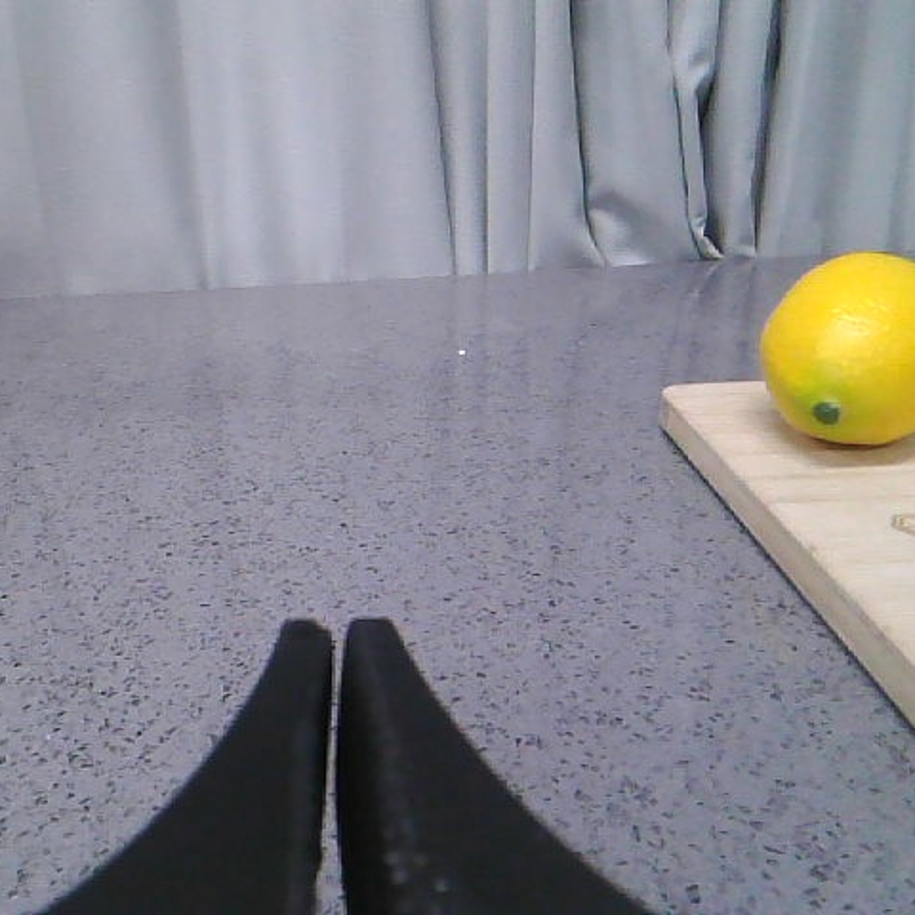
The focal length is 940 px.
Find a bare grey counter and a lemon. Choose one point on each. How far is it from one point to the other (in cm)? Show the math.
Bare grey counter: at (206, 479), depth ≈ 39.5 cm
Lemon: at (856, 351), depth ≈ 31.7 cm
Gap across the image ≈ 23.3 cm
Depth gap = 39.5 - 31.7 = 7.8 cm
Straight-line distance = √(gap across the image² + depth gap²) = √(23.3² + 7.8²) = 24.6 cm
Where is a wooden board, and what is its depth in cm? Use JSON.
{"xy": [853, 553], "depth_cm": 27.6}
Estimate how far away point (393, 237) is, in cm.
73.9
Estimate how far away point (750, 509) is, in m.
0.319
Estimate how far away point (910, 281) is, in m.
0.329
